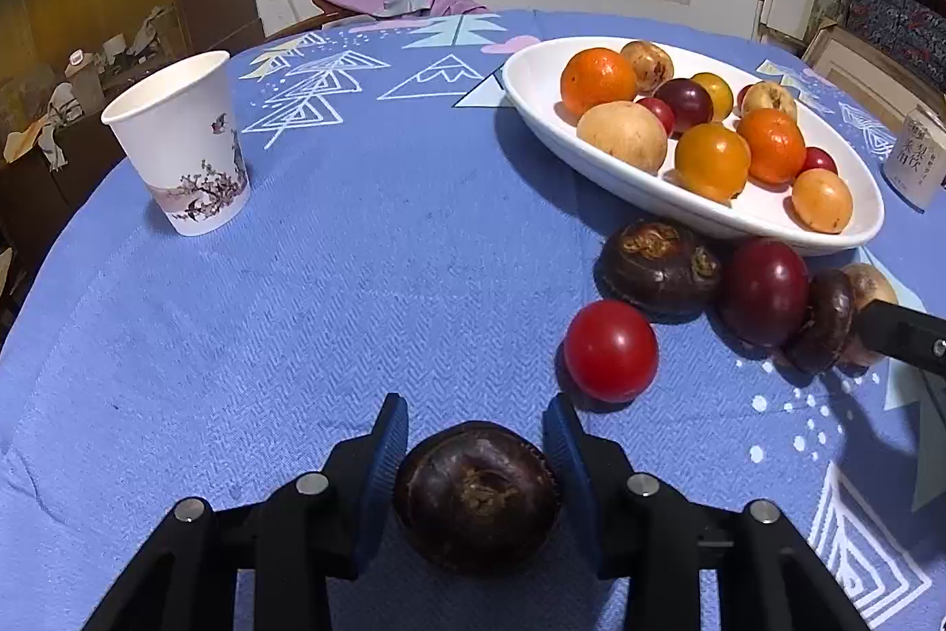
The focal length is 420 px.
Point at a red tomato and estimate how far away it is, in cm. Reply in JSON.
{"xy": [611, 350], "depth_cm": 11.4}
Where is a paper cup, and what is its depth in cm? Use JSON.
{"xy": [179, 143], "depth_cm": 14.8}
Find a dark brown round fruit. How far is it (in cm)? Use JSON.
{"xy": [475, 498], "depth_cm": 9.2}
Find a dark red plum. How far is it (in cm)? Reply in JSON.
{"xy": [764, 289], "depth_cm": 12.0}
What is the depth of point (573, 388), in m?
0.133
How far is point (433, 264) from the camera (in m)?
0.169
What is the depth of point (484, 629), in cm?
8.7
